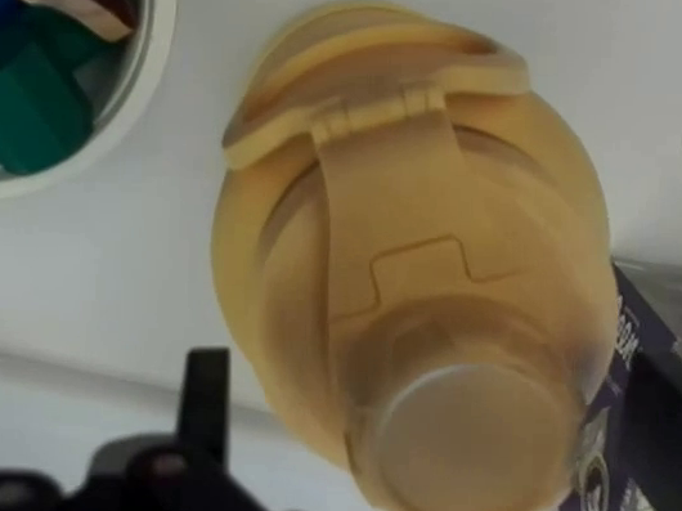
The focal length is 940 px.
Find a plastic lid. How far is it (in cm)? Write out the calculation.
Pixel: (470, 439)
Endpoints: (369, 423), (566, 468)
Apparent size = sqrt((566 - 369)^2 + (468 - 423)^2) = 202 px
True size ≈ 3.2 cm
Depth = focal length * true size / apparent size = 940 * 3.2 / 202 = 14.9 cm
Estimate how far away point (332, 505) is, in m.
0.44
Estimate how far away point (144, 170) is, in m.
0.39
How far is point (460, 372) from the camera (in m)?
0.14
